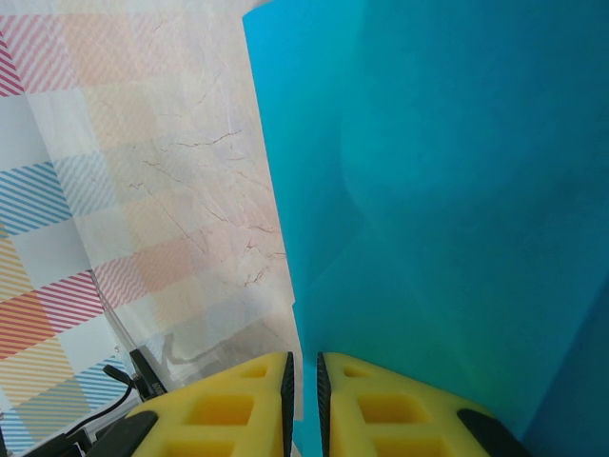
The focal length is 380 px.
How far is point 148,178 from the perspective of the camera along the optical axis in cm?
16.6

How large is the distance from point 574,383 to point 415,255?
26mm

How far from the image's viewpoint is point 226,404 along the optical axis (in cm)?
7.0

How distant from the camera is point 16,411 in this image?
565mm

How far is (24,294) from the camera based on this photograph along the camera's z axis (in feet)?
1.74

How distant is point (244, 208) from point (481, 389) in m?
0.07

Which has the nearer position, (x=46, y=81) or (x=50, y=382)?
(x=46, y=81)

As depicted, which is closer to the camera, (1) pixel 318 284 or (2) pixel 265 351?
(1) pixel 318 284

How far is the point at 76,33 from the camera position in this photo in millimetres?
176

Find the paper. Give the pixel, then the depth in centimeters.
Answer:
(446, 190), 5.2 centimeters

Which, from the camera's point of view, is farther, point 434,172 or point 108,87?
point 108,87

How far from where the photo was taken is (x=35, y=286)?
1.757ft

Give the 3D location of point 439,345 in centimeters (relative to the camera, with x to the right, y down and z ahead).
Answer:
(2.4, 2.0, 6.3)

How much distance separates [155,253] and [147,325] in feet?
0.44

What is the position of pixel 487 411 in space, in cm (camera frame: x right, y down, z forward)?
(3.1, 3.0, 6.2)

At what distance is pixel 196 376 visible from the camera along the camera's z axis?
0.23 metres

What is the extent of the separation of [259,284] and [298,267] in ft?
0.10

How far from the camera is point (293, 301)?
10.2 centimetres
